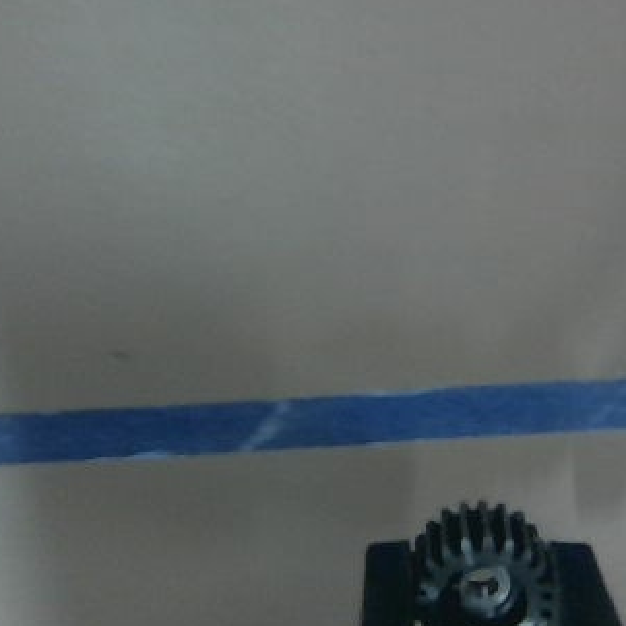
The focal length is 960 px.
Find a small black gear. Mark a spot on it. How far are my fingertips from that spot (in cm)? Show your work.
Where the fingertips would meet: pixel (478, 603), depth ≈ 16.0 cm
Small black gear: pixel (484, 556), depth ≈ 14.6 cm
Ahead = object depth - fingertip depth = 14.6 - 16.0 = -1.4 cm
Right of the fingertips ≈ 0.0 cm
Down from the fingertips ≈ -1.2 cm
Distance = sqrt(ahead^2 + right^2 + down^2) = sqrt((-1.4)^2 + 0.0^2 + (-1.2)^2) = 1.8 cm
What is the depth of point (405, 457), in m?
0.18
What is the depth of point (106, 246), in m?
0.17
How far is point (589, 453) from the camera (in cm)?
17.5
